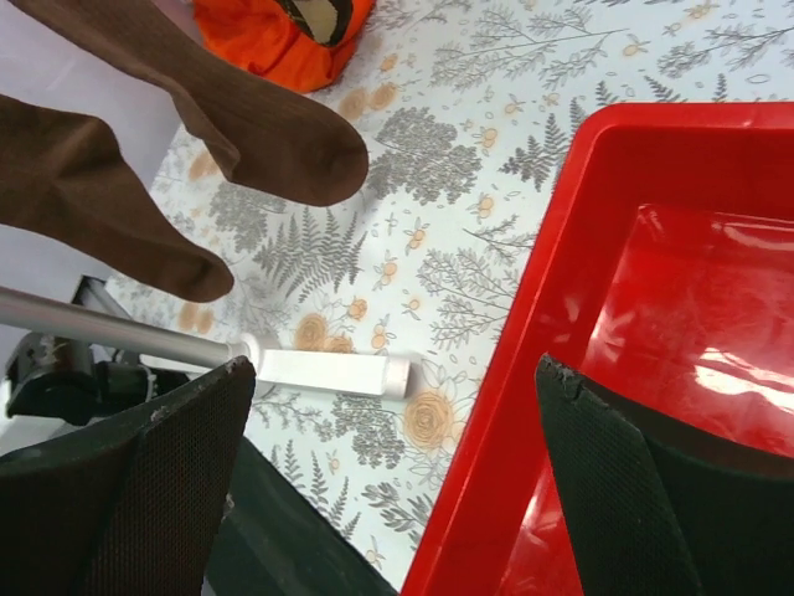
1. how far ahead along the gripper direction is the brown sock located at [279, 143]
about 220 mm
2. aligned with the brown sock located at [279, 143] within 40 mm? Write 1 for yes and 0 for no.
0
